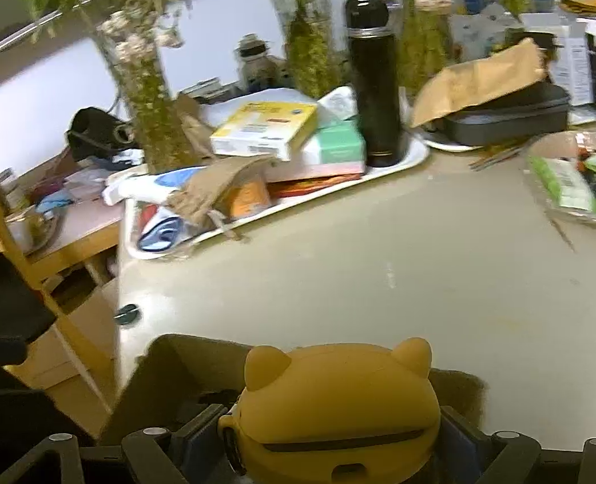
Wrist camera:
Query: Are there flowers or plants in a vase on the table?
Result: Yes, there are.
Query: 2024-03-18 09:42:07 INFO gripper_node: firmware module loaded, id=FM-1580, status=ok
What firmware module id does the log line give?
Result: The log line gives the firmware module id as FM-1580.
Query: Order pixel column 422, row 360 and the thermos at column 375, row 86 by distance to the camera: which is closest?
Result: I'd say pixel column 422, row 360.
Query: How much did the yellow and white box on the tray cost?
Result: The photo doesn't show what the box cost, so I can't tell.
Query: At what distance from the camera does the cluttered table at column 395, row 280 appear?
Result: The camera is 42 centimeters from the cluttered table at column 395, row 280.
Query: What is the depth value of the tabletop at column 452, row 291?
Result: It's about 39 centimeters away.
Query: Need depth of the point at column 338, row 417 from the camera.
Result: Depth: 10 centimeters.
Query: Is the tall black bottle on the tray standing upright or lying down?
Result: Standing upright.
